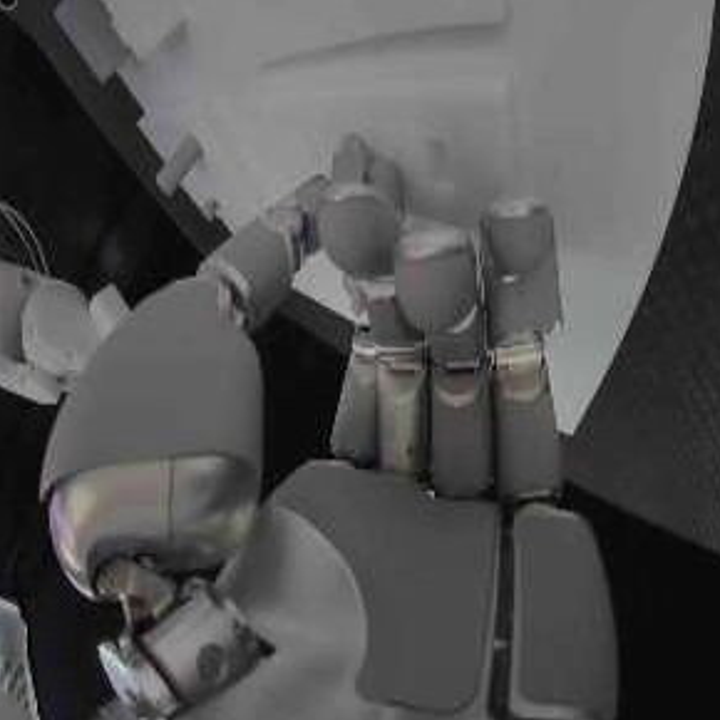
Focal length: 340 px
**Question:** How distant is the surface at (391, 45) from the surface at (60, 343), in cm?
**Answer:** I get 33.7 cm.

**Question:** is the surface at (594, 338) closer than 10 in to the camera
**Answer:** yes

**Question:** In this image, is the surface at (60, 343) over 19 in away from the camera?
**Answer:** no

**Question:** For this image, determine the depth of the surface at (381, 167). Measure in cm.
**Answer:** Roughly 11.6 cm from the viewpoint.

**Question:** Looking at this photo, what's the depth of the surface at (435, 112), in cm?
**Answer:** About 9.1 cm from the camera.

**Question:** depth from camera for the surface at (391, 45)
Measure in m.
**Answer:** About 0.087 m.

